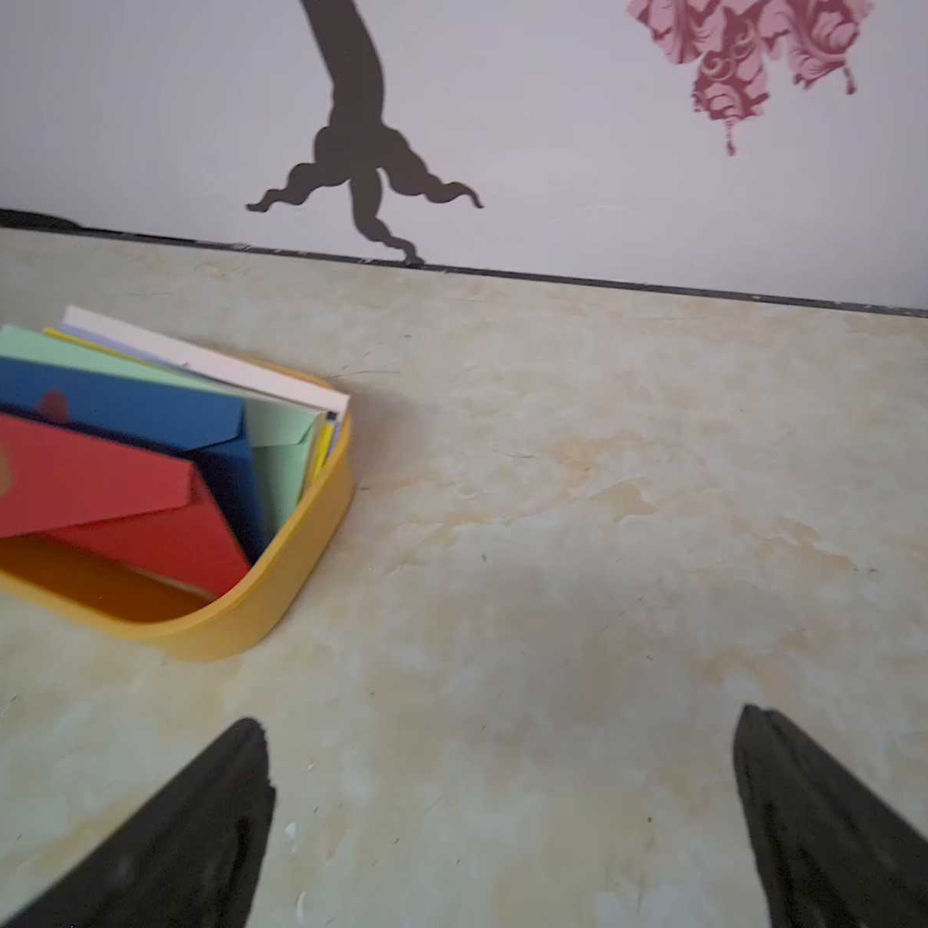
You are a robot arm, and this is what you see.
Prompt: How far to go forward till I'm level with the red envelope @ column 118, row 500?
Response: about 127 mm

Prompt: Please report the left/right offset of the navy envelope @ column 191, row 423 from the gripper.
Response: left: 146 mm

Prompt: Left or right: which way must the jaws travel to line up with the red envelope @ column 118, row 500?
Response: left

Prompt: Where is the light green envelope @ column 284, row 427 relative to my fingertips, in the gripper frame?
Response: left: 120 mm; down: 27 mm; forward: 189 mm

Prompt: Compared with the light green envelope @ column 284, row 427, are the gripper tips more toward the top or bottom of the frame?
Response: bottom

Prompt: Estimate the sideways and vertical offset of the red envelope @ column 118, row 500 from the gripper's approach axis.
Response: left: 169 mm; down: 32 mm

